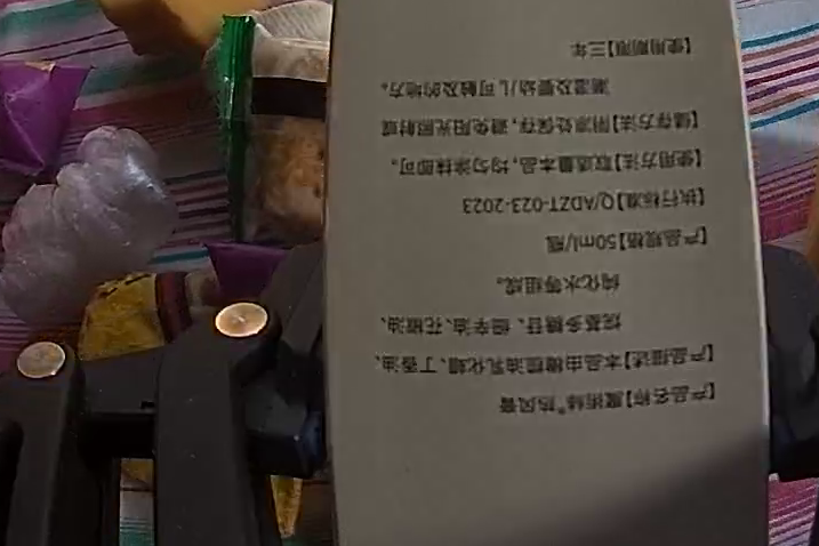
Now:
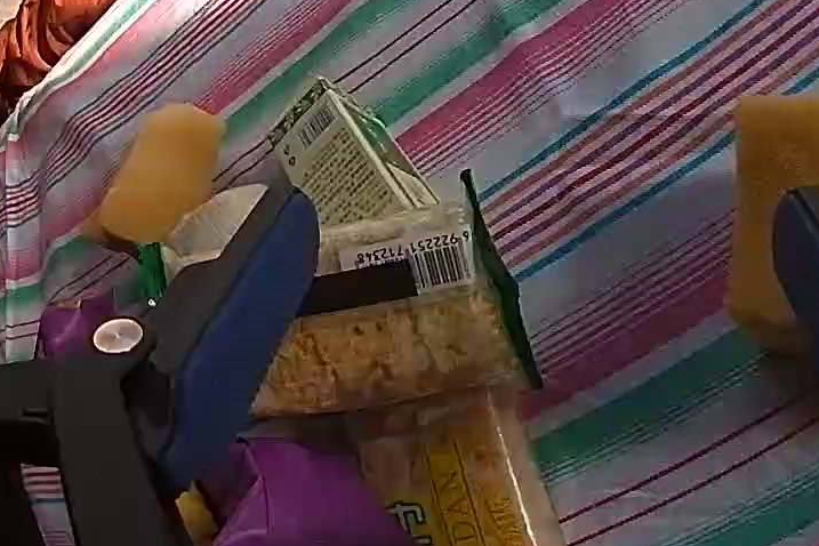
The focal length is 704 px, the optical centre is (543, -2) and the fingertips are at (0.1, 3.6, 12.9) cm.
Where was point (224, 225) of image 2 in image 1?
[314, 27]
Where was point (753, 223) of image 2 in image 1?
out of view
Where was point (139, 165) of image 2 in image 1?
out of view
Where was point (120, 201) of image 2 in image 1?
out of view
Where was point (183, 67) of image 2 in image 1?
out of view
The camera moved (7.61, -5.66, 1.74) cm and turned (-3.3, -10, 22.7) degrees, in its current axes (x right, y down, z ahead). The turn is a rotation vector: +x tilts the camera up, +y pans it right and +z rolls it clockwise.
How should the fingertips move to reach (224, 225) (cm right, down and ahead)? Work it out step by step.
Same point in image 1: (314, 27)
Lens distortion: too large to triangulate
Depth ≈ 20.4 cm
Right of the camera ≈ -10.4 cm
Down from the camera ≈ 7.4 cm
From the fingertips = (right, down, depth) - fingertips = (-10.4, 7.4, 20.4) - (0.1, 3.6, 12.9) = (-10.5, 3.8, 7.5) cm
Would the fingertips close on that exact spot? no
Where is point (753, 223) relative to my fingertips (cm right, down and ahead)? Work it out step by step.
Same point in image 1: out of view, so can't triangulate
Depth ≈ 14.6 cm
Right of the camera ≈ 4.7 cm
Down from the camera ≈ 5.0 cm
From the fingertips = (right, down, depth) - fingertips = (4.7, 5.0, 14.6) - (0.1, 3.6, 12.9) = (4.6, 1.4, 1.7) cm
Would the fingertips close on that exact spot? maybe
